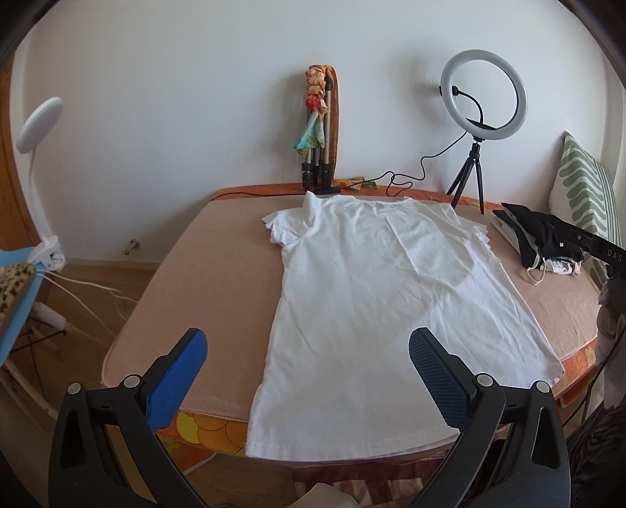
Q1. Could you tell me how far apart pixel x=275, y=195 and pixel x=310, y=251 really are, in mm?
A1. 271 mm.

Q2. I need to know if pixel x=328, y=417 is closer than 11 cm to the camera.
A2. No.

